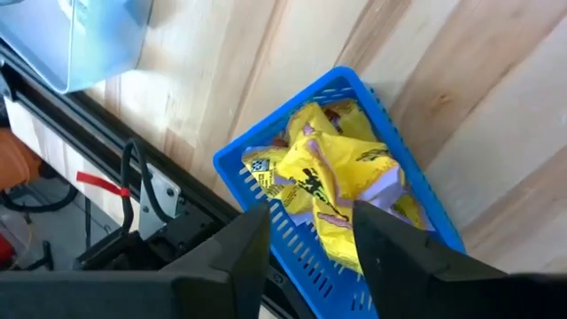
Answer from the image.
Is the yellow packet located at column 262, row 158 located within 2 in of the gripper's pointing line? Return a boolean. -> true
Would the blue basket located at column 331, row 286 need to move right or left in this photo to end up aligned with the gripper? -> left
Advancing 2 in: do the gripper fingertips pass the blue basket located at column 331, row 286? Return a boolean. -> false
